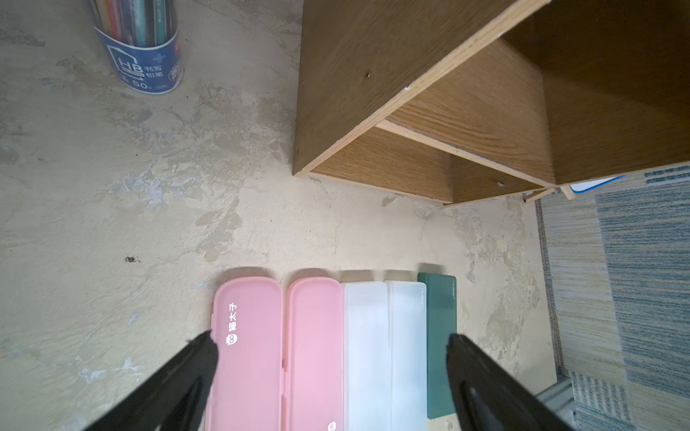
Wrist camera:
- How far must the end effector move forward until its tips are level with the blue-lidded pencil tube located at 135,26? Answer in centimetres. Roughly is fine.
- Roughly 17 cm
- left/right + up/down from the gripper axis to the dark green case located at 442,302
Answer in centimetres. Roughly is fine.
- 18 cm to the right, 22 cm down
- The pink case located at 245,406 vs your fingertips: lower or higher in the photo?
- Lower
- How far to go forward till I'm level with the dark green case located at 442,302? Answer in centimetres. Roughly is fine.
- Roughly 23 cm
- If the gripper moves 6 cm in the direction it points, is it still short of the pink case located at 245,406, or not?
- Yes
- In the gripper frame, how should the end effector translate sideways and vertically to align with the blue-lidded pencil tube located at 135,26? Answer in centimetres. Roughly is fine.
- 16 cm to the left, 12 cm up
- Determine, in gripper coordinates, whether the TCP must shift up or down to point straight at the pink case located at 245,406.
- Down
